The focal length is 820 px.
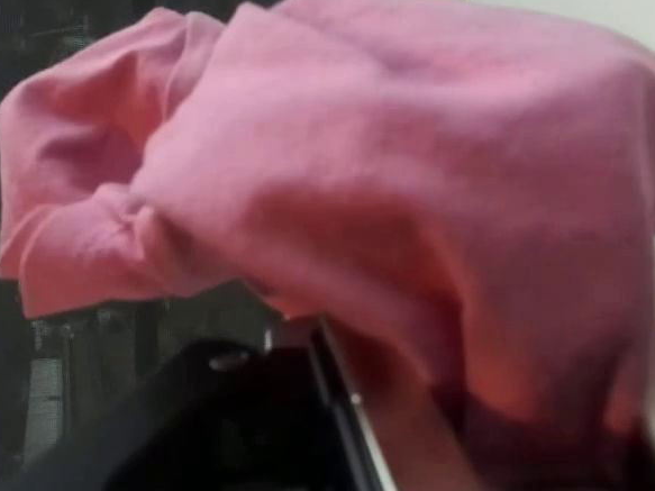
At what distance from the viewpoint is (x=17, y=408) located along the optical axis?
127.2 cm

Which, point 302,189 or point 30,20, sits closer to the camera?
point 302,189

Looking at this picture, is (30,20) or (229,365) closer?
(229,365)

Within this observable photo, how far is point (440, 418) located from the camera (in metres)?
0.100

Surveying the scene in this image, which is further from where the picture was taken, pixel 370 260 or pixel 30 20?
pixel 30 20

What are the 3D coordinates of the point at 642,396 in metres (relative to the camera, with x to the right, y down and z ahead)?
(0.039, 0.019, 0.108)

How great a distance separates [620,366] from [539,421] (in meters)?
0.013

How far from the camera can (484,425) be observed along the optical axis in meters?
0.115

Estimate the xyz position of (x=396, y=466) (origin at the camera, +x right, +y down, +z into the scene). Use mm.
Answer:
(7, 23, 91)

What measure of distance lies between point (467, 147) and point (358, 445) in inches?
1.54

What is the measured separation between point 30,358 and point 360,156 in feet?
4.085

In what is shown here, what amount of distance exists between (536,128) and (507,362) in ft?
0.098

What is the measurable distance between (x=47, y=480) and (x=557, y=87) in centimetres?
7.8

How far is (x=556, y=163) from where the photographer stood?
0.342 ft

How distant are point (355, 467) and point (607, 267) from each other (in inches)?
1.58

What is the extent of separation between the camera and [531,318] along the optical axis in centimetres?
10.7

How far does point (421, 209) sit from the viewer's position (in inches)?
4.14

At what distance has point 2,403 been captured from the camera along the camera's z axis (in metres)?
1.266

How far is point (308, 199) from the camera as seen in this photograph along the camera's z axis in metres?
0.110

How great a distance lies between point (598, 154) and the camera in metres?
0.104

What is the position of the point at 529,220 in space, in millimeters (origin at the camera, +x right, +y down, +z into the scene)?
(25, -3, 105)
